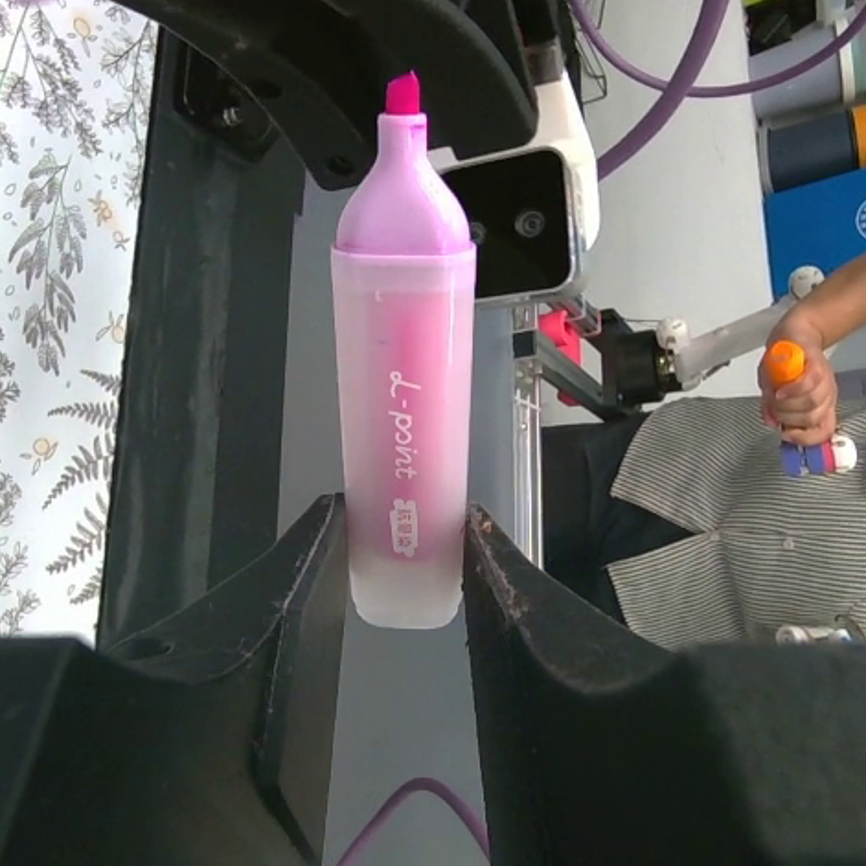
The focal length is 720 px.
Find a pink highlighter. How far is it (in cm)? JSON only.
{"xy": [403, 258], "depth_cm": 11.0}
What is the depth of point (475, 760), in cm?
66.1
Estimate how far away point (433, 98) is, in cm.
16.4
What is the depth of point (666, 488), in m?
0.998
